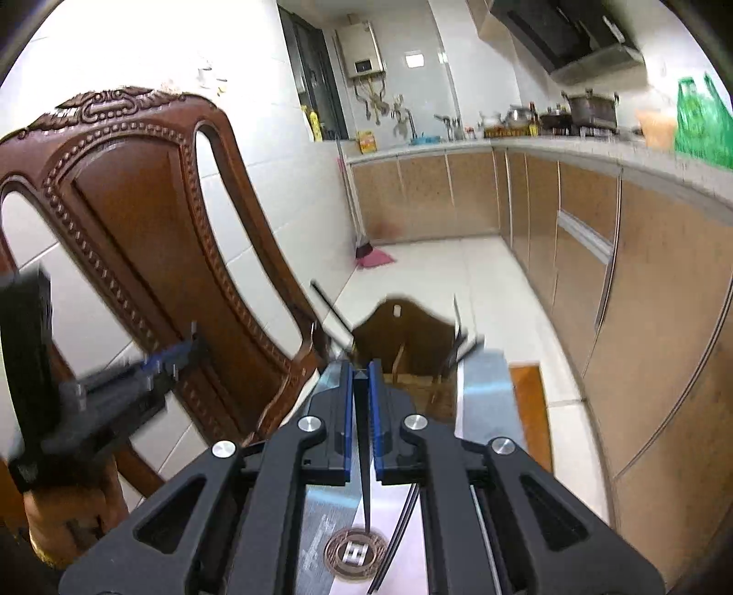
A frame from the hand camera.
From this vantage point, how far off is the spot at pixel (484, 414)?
0.370m.

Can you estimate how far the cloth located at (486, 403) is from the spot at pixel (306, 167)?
1.441m.

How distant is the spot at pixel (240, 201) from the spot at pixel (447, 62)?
2.284m.

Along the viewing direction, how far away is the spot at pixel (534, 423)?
0.332m.

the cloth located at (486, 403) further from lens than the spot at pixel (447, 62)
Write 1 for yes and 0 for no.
0

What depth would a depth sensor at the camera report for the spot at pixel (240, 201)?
0.397m.

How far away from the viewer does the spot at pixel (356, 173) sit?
2.117m.

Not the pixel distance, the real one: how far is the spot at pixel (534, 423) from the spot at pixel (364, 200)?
2.151m.

